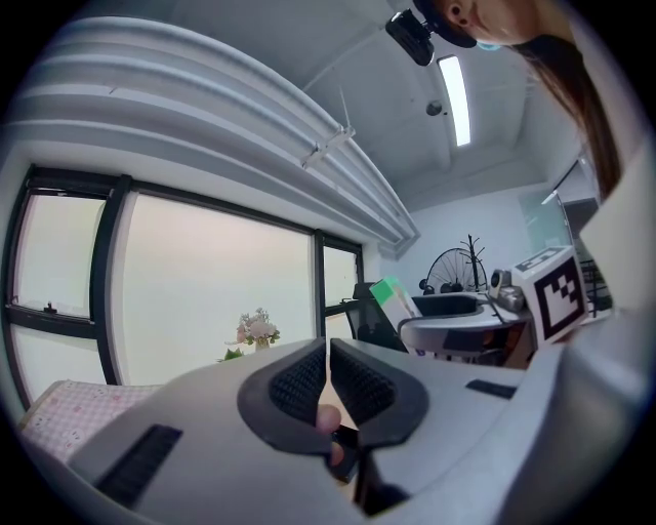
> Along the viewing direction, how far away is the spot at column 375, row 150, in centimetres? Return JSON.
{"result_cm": 221.9}
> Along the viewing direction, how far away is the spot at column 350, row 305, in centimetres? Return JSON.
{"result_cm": 154.8}
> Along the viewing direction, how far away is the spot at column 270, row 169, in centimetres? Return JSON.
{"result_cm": 99.2}
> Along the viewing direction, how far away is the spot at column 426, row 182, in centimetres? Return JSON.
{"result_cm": 263.7}
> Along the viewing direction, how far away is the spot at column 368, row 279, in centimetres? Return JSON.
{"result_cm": 223.5}
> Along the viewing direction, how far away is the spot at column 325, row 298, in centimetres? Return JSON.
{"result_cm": 170.2}
